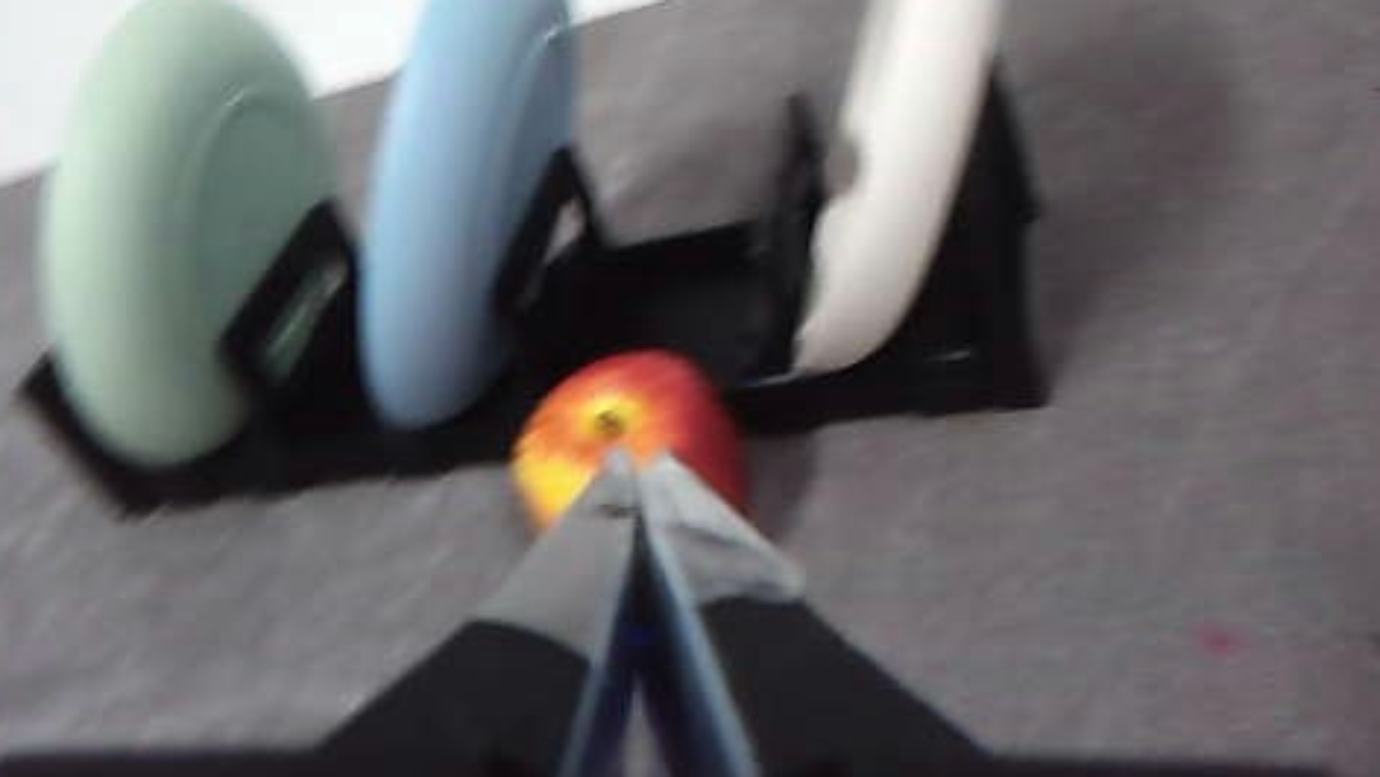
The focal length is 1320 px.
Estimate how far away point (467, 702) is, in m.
0.085
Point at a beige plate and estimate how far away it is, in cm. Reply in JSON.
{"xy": [912, 115], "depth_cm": 34.9}
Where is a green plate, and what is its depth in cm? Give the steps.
Position in the image: (183, 218)
Edge pixels: (94, 440), (249, 13)
Apparent span = √((249 - 94)² + (440 - 13)²) = 454 px
Real span ≈ 17.4 cm
Distance = focal length · real span / apparent span = 1320 · 17.4 / 454 = 50.6 cm
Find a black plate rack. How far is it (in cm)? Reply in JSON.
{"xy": [971, 338], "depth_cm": 43.5}
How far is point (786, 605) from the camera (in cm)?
10.1
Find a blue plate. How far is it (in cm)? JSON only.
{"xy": [467, 203], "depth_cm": 41.8}
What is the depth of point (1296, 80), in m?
0.518
